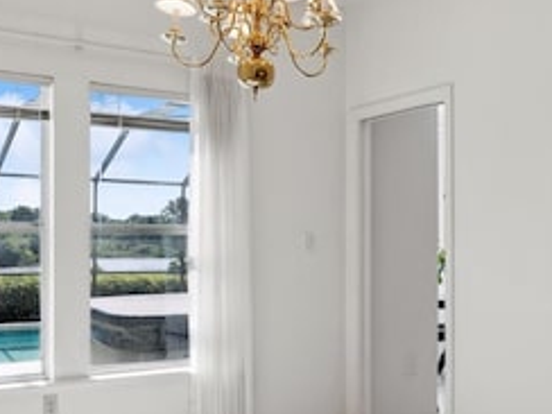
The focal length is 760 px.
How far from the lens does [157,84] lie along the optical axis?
4550mm

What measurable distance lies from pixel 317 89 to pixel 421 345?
200cm

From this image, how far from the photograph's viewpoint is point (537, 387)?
386cm

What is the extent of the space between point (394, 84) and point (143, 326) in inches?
85.2

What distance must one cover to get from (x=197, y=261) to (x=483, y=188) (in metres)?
1.69

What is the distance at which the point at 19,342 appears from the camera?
416cm

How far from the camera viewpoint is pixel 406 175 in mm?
5503

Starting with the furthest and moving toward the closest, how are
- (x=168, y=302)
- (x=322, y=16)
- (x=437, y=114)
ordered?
(x=437, y=114)
(x=168, y=302)
(x=322, y=16)

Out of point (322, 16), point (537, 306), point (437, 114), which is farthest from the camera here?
point (437, 114)

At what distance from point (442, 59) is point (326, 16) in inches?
87.5

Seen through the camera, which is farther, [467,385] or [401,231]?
[401,231]

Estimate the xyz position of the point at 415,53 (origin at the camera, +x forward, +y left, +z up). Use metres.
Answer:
(4.71, -0.85, 0.93)

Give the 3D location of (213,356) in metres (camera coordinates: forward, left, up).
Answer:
(4.48, 0.37, -0.89)

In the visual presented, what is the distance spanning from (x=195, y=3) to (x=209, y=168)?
1.98 m

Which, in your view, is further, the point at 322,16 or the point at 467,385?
the point at 467,385

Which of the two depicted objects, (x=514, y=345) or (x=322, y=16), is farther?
(x=514, y=345)

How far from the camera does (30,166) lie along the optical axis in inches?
167

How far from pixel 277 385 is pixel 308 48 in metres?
2.26

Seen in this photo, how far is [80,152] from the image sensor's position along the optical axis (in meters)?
4.29

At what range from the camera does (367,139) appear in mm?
5189

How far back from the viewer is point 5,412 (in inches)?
155

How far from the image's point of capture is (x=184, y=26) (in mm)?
4623

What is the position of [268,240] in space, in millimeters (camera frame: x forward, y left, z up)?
(4901, 49, -225)
